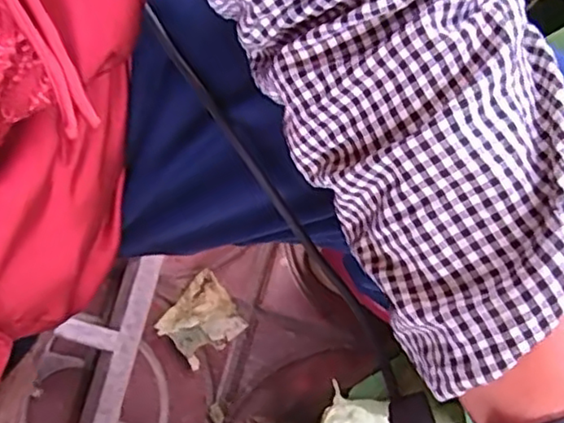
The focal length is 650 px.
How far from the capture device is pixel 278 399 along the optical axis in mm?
702

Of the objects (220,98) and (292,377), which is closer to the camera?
(220,98)

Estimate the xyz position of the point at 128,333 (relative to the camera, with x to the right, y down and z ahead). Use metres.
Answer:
(-0.162, 0.129, 0.688)

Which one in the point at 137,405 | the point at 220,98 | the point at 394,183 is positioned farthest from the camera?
the point at 137,405

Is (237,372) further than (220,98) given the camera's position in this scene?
Yes

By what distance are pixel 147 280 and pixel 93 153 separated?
41.8 centimetres

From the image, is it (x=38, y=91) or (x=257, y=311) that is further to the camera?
(x=257, y=311)

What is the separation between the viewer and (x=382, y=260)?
0.258m

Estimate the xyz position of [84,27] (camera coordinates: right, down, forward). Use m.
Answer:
(-0.076, -0.071, 0.250)

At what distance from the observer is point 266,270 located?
2.445ft

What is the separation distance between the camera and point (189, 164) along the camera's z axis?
33.8 centimetres

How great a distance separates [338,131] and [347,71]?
0.084 ft

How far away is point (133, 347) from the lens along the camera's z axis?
68.8 centimetres

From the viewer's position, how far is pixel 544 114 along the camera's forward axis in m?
0.241

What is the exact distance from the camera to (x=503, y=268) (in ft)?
0.747

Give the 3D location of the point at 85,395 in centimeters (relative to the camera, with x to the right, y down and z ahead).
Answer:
(-20.8, 19.4, 68.7)

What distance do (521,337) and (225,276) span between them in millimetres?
547

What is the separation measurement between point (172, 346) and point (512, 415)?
530 millimetres

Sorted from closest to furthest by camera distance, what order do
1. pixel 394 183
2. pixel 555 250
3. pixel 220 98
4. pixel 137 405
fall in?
pixel 555 250, pixel 394 183, pixel 220 98, pixel 137 405

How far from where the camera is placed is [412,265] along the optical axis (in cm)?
24.6

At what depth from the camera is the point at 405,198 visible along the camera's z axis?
0.238 m

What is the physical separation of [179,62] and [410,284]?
168 millimetres

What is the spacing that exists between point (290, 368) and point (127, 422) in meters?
0.182
